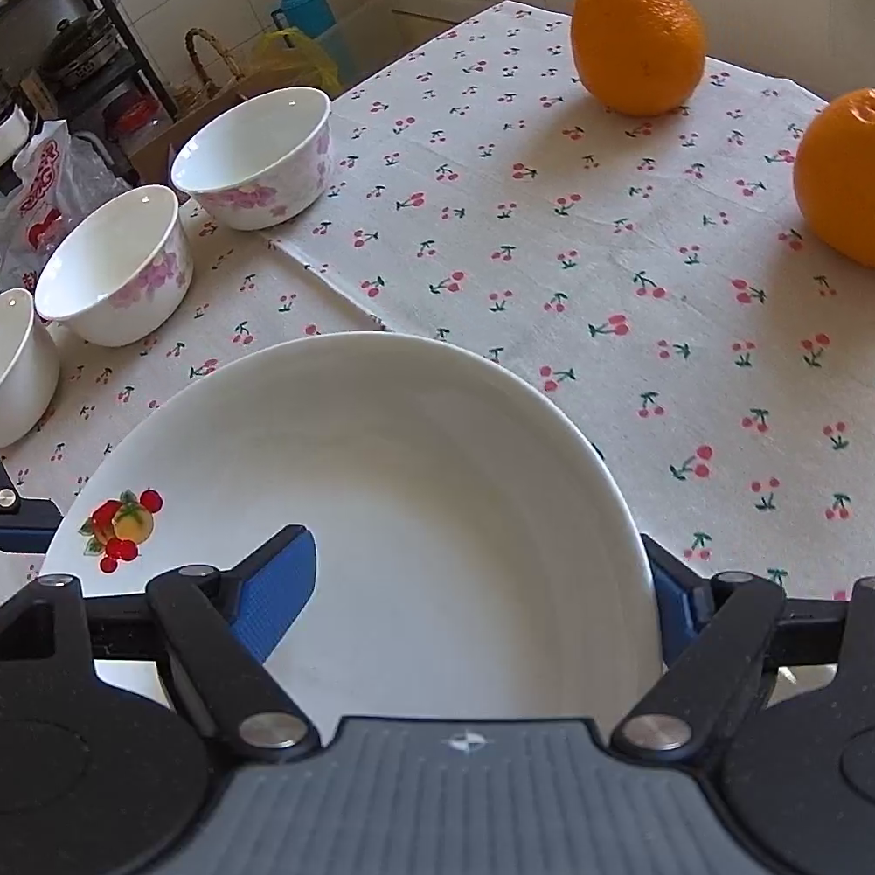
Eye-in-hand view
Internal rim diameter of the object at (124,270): 10 centimetres
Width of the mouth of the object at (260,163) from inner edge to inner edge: 10 centimetres
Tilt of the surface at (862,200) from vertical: 8 deg
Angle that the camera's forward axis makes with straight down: 34 deg
